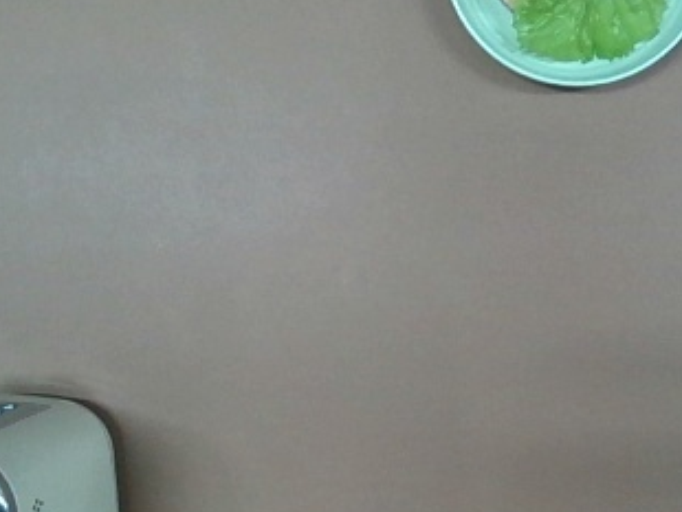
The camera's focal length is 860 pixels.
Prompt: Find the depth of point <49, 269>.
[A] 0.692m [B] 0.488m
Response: A

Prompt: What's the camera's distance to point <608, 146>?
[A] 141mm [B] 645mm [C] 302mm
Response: B

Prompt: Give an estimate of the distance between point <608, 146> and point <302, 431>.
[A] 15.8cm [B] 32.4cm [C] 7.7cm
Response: B

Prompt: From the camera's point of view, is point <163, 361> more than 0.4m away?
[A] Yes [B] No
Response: A

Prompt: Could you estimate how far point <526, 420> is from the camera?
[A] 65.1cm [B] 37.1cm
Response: A

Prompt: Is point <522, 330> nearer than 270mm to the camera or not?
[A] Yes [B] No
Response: B

